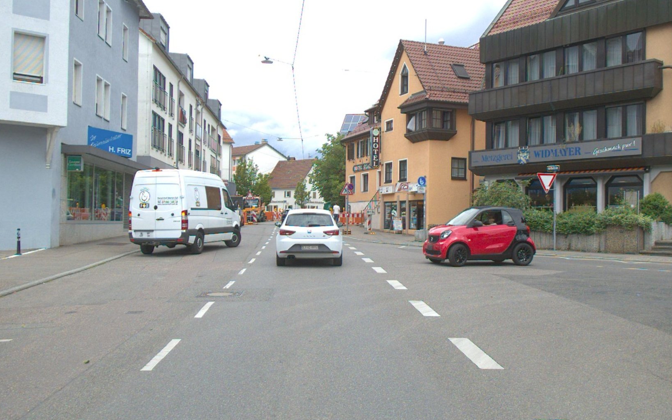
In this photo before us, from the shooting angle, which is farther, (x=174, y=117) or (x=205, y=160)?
(x=205, y=160)

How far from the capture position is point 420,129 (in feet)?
133

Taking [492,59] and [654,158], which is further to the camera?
[492,59]

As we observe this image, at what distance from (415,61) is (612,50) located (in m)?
14.5

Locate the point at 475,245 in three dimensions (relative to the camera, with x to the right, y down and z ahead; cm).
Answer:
(368, 89, 1759)

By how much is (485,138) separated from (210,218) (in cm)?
2323

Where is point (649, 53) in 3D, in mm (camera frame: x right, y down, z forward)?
(12852, -6109, 27287)

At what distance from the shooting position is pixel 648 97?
2706 centimetres

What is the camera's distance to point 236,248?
969 inches

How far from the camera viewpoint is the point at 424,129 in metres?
39.2

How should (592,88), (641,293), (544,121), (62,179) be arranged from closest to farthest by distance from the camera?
(641,293), (62,179), (592,88), (544,121)

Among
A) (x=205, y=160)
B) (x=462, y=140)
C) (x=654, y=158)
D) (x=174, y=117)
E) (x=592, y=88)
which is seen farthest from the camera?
(x=205, y=160)

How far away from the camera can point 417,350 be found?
24.1 feet

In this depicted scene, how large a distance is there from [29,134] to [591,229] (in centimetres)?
2006

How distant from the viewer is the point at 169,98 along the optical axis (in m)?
46.8

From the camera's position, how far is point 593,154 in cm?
2834

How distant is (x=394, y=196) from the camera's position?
4357 centimetres

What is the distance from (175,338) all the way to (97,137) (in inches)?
805

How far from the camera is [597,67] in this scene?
96.0 feet

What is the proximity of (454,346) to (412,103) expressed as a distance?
112 feet

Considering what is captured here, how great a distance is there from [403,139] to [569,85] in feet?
48.8

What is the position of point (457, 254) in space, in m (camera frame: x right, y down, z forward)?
(3.18, 1.11, 17.51)

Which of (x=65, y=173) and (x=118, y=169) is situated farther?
(x=118, y=169)
